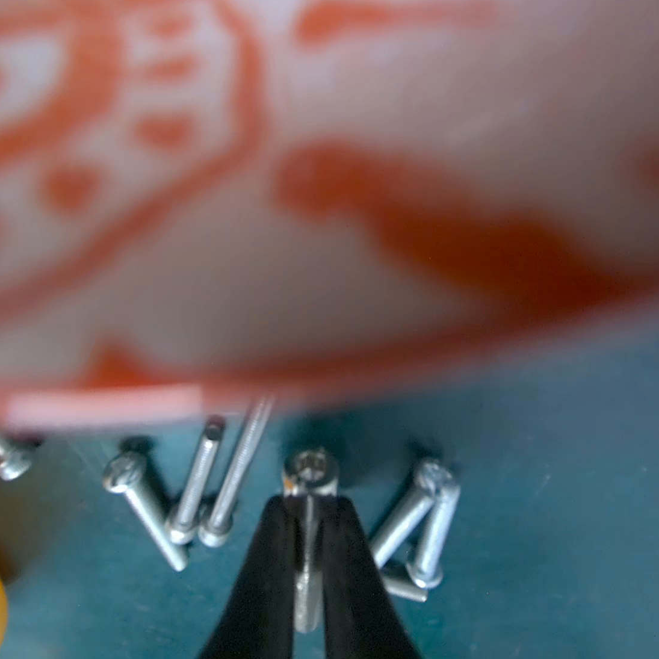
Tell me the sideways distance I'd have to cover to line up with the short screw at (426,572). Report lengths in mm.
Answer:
right 34
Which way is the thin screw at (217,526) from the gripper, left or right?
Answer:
left
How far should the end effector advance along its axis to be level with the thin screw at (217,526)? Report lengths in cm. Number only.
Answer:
0.9
